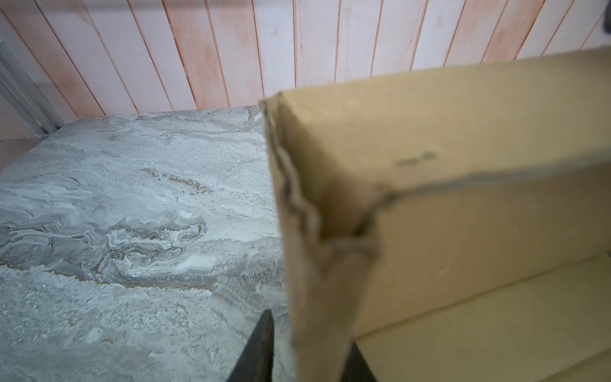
From this vantage point, how far off is the surface at (259, 259), in inches? Leave out the unit.
7.9
What's the depth to the surface at (173, 182), in inches? Leave out the unit.
11.0
Distance of the surface at (194, 285) from the lens, in inches? Leave out the unit.
7.3
